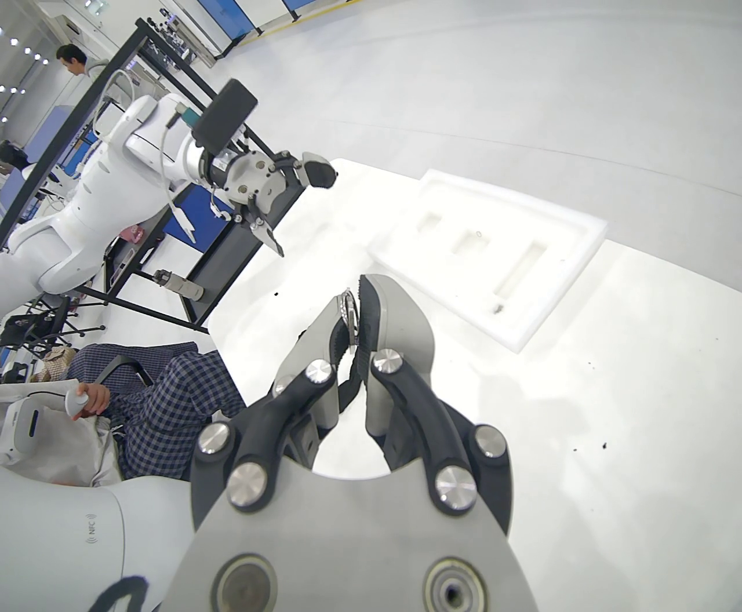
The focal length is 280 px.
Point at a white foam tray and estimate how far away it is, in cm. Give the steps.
Pixel: (498, 255)
Edge pixels: (444, 306), (519, 193)
Size in the image = sqrt((519 - 444)^2 + (306 - 193)^2) = 136 px
True size ≈ 21.1 cm
Distance = focal length * true size / size in the image = 280 * 21.1 / 136 = 43.4 cm
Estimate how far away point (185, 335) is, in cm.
189.2
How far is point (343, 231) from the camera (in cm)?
63.9
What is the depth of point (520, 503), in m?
0.307
